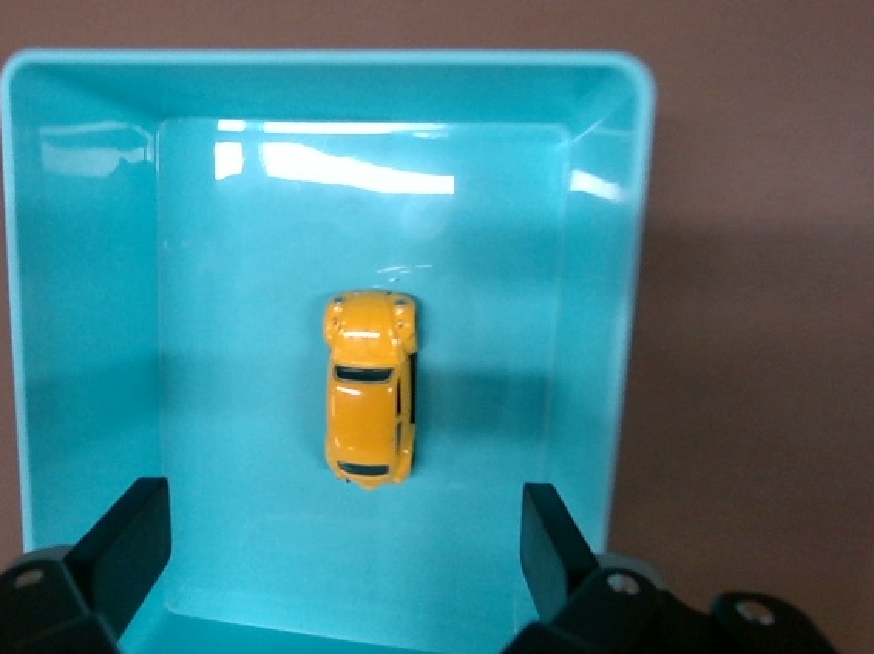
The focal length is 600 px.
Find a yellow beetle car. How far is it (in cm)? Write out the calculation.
Position in the image: (371, 326)
Opposite edges: (370, 290), (370, 488)
Span in the image = 488 − 290 = 198 px
Actual span ≈ 10.3 cm
Distance from the camera = focal length × actual span / span in the image = 600 × 10.3 / 198 = 31.2 cm
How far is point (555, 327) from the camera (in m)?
0.310
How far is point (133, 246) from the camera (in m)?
0.312
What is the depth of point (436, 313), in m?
0.319
